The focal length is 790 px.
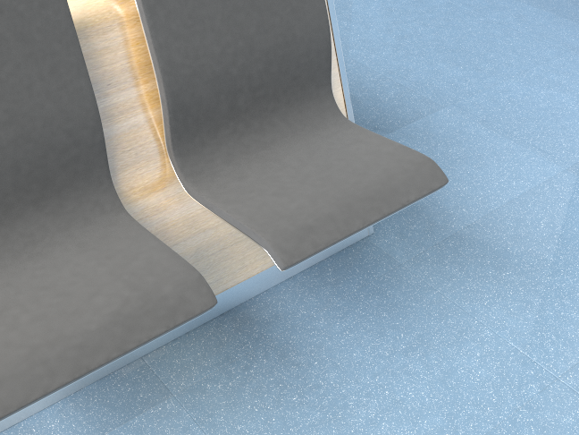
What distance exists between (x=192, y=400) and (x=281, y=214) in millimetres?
480

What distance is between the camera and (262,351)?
6.34ft

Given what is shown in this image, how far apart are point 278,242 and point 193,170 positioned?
328mm

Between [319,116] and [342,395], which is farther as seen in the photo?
[319,116]

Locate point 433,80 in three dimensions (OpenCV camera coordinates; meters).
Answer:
(0.55, -0.52, 3.03)

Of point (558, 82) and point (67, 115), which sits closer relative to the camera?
point (67, 115)

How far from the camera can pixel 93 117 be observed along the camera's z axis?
1.63m

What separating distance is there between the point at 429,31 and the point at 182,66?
1.89 meters

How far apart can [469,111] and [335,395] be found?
54.5 inches

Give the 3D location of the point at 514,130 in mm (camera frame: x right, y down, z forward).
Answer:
(766, -300, 2761)

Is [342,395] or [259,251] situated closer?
[342,395]

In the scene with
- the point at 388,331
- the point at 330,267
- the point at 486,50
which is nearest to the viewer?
the point at 388,331

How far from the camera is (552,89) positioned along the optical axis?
118 inches

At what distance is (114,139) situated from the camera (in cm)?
174

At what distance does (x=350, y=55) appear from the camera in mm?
3171

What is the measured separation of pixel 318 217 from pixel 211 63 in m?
0.43

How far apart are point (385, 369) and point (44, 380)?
0.86 m

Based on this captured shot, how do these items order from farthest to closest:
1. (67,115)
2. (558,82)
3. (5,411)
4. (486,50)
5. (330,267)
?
(486,50)
(558,82)
(330,267)
(67,115)
(5,411)

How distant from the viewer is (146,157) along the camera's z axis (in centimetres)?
180

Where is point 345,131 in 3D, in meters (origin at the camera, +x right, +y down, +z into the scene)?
(0.14, -0.22, 2.00)

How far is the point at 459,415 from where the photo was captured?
181cm

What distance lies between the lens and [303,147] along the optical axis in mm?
1940

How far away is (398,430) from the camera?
1774mm
